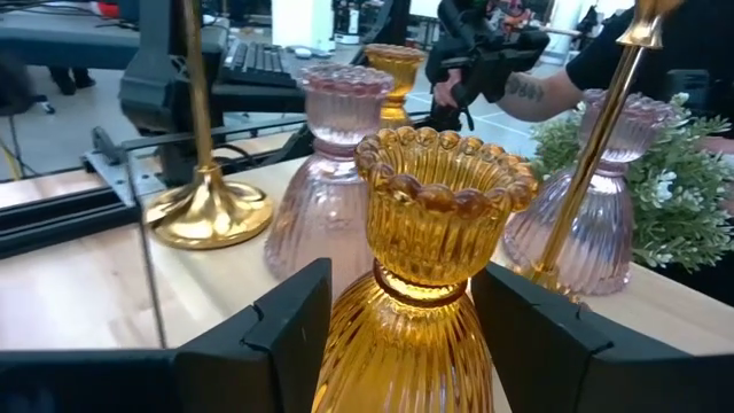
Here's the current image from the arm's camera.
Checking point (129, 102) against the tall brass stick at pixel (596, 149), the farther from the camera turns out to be point (129, 102).
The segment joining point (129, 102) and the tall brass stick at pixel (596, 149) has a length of 45.9 centimeters.
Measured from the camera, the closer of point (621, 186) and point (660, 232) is point (621, 186).
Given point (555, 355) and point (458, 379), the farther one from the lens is point (458, 379).
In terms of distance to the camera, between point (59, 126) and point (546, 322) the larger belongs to point (59, 126).
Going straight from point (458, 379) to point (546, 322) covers 3.7 centimeters.
